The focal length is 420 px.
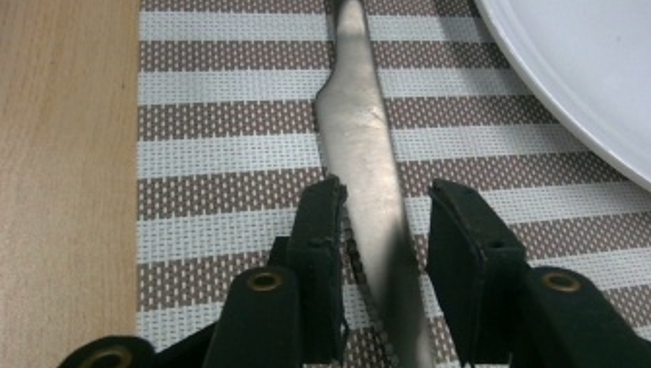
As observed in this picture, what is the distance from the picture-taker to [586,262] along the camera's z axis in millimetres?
121

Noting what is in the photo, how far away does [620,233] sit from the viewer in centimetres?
12.7

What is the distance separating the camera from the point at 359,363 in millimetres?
102

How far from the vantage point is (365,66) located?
13.3 cm

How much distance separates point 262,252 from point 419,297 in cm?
4.2

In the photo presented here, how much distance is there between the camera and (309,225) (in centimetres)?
7.5

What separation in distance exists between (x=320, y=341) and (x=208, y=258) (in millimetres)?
48

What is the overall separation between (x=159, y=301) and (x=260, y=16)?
0.092 meters

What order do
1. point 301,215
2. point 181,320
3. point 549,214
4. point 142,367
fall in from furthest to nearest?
point 549,214
point 181,320
point 301,215
point 142,367

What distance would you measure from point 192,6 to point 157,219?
7.1 cm

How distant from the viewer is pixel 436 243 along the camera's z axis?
8.8 centimetres

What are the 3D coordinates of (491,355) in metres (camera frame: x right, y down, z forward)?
(0.029, 0.030, 0.070)

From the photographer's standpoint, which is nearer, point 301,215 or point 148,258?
point 301,215

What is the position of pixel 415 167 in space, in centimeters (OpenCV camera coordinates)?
(2.7, -0.5, 12.5)

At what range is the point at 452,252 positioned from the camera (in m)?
0.080

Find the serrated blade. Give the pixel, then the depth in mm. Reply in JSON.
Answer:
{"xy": [357, 101], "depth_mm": 128}

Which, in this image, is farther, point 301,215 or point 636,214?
point 636,214

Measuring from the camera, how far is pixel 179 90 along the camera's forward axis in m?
0.124
